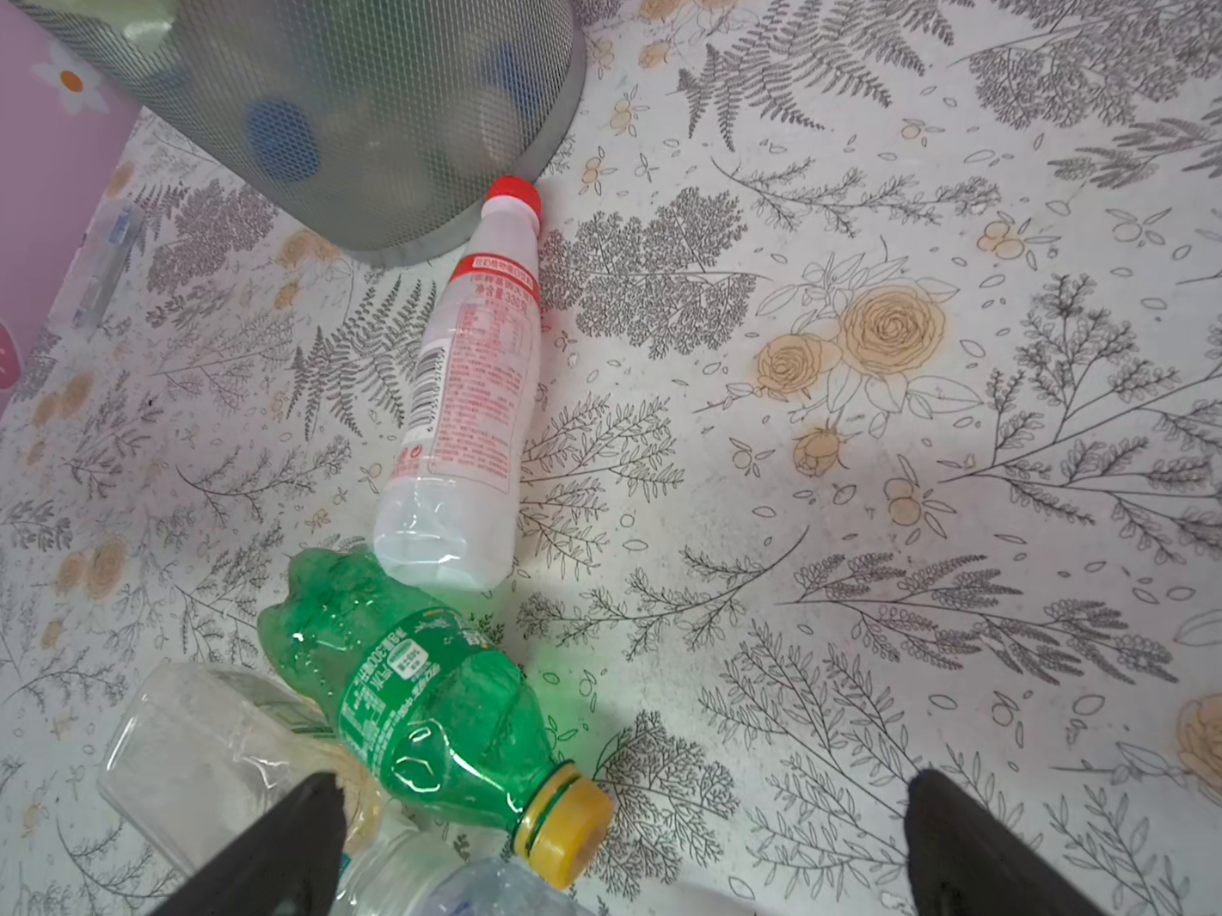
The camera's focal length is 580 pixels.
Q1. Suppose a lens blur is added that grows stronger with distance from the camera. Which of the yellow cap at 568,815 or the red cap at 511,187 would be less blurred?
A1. the yellow cap

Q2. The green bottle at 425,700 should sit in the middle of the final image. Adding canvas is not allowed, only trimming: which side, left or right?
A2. right

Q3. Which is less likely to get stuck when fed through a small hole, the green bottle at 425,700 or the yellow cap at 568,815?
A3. the yellow cap

